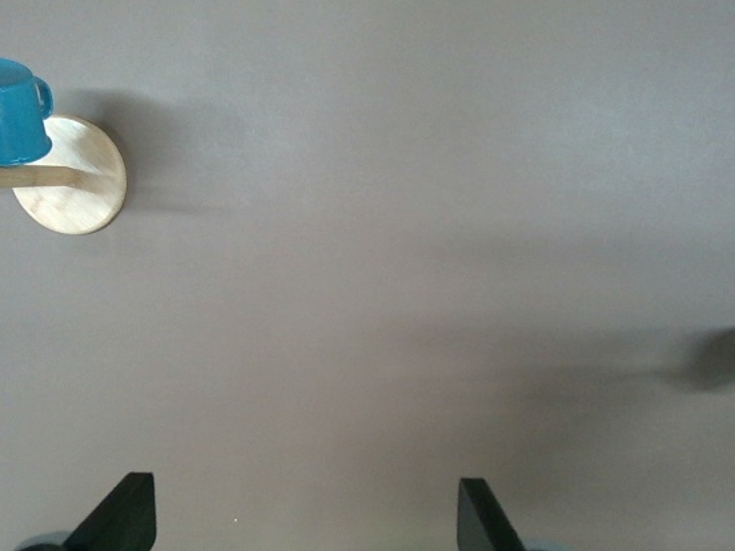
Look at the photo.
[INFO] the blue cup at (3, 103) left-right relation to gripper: left
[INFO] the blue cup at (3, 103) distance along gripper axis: 28 cm
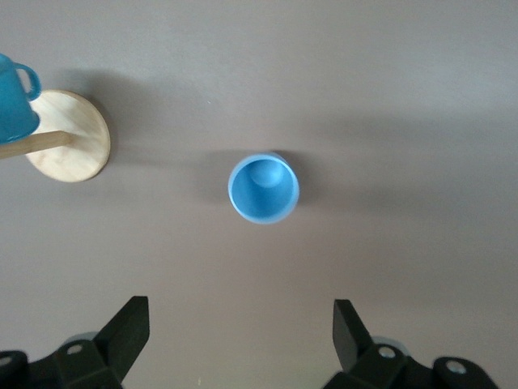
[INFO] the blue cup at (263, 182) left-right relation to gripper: right
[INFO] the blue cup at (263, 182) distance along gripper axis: 30 cm
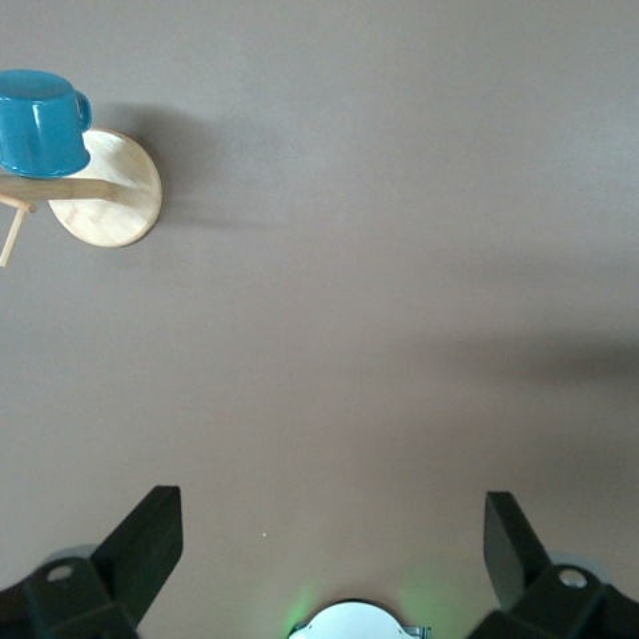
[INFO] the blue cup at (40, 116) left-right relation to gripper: left
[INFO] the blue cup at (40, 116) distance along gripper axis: 28 cm
